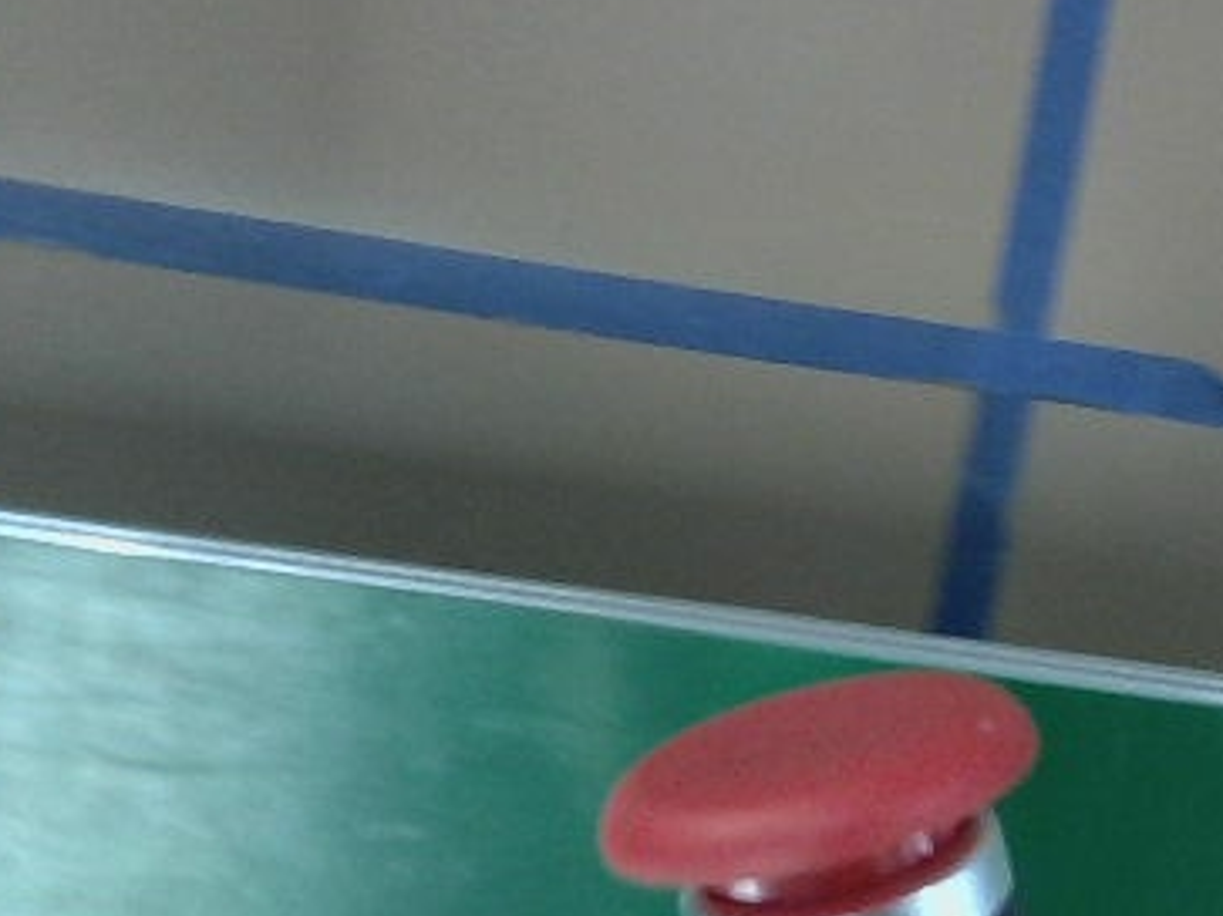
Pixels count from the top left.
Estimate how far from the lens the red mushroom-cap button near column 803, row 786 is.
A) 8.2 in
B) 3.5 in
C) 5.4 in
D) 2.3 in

C

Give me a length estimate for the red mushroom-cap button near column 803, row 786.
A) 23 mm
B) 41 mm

B

